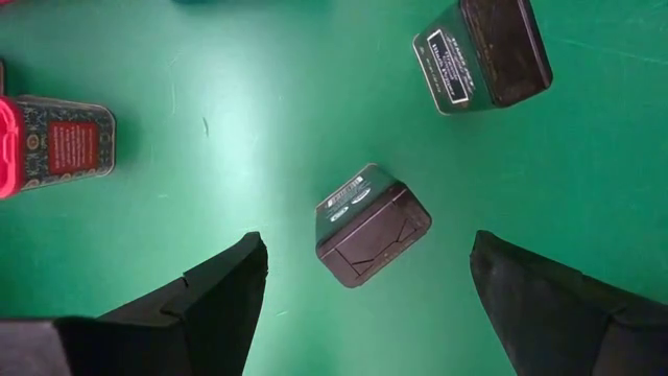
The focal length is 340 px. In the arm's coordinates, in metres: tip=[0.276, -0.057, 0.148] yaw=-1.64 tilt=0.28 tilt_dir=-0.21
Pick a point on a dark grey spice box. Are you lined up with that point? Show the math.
Dark grey spice box: pixel (373, 224)
Where the gripper would land: (353, 221)
Error right in the image: about 0.009 m
Error up in the image: about -0.001 m
Image right, in the arm's axes = (cos(yaw), sin(yaw)) = (cos(-1.64), sin(-1.64)) = (-0.069, -0.998)
Image up, in the arm's axes = (-sin(yaw), cos(yaw)) = (0.998, -0.069)
Move = error right * image right + error up * image up = 0.009 * (-0.069, -0.998) + (-0.001) * (0.998, -0.069) = (-0.002, -0.009) m
Goal = tip + move = (0.276, -0.057) + (-0.002, -0.009) = (0.274, -0.066) m
Length of the move = sqrt((-0.002)^2 + (-0.009)^2) = 0.009 m
Lined up (within 0.02 m)? 0.009 < 0.02, so yes
